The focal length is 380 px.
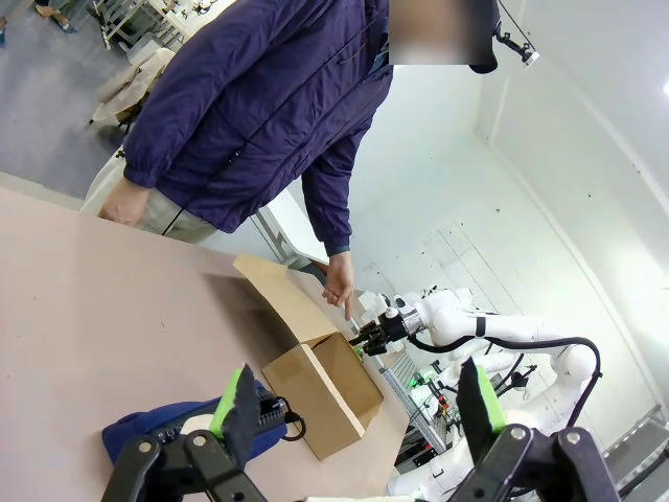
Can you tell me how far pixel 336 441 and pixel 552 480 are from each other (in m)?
0.532

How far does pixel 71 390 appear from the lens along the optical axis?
270mm

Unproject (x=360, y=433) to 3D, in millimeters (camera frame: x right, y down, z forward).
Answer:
(40, 276, 550)

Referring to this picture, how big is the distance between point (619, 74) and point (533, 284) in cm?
222.4

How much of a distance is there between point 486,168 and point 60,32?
13.284 ft

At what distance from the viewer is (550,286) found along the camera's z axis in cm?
317.5

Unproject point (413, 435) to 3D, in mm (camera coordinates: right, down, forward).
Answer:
(520, 1175, 2277)

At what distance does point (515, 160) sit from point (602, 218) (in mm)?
1064

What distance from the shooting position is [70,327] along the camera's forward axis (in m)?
0.313

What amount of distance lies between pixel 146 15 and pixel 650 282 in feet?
18.372

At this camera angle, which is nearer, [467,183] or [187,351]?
[187,351]

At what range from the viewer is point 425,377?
8.106ft

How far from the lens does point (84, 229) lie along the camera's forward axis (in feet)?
1.363

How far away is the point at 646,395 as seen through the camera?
276.5 centimetres

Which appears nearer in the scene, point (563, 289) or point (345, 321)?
point (345, 321)

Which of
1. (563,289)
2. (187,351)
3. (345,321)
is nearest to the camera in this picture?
(187,351)

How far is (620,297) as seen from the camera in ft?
9.149

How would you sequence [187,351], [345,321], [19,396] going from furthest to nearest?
[345,321] → [187,351] → [19,396]

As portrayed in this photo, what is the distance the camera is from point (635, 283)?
2.449 metres

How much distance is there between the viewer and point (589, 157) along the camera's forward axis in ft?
7.032

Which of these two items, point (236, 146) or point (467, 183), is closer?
point (236, 146)

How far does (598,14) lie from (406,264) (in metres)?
2.703

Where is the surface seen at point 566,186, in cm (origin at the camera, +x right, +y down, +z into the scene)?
(190.9, -57.9, 269.4)
